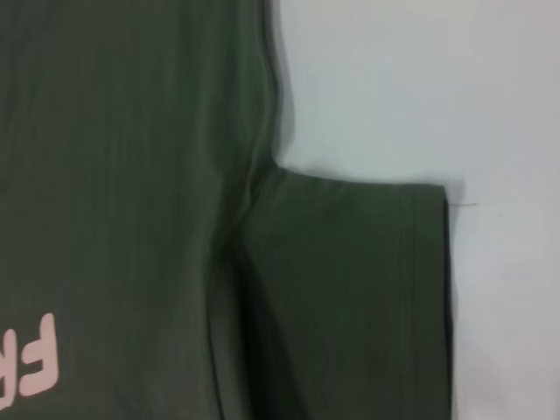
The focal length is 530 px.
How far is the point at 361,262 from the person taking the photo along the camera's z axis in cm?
24.7

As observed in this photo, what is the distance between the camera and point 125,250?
0.321 meters

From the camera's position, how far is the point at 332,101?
0.280 meters

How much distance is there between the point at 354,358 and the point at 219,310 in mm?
69

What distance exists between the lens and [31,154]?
1.275 ft

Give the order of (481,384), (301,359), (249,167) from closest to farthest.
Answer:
1. (481,384)
2. (301,359)
3. (249,167)

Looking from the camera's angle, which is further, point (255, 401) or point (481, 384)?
point (255, 401)

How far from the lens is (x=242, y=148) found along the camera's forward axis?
29.2 cm

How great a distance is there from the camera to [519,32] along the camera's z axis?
24.1 centimetres

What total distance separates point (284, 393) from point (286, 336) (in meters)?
0.026

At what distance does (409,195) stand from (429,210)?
0.012m

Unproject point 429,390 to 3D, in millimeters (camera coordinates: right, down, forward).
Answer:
(59, 74, 220)

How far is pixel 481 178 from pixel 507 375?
82 millimetres

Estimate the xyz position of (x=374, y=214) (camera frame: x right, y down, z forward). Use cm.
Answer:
(4.2, 0.1, 24.9)

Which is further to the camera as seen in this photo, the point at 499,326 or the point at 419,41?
the point at 419,41

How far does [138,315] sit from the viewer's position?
0.997 feet

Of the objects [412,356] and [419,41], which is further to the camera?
[419,41]

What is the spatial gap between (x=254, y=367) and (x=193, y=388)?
1.29 inches

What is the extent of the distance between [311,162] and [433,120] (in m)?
0.064

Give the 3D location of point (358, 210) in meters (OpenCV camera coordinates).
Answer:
(0.035, -0.001, 0.254)

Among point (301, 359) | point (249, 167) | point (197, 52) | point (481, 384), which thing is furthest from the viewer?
point (197, 52)

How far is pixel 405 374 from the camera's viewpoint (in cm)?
22.6

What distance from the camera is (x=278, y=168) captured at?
0.283 metres
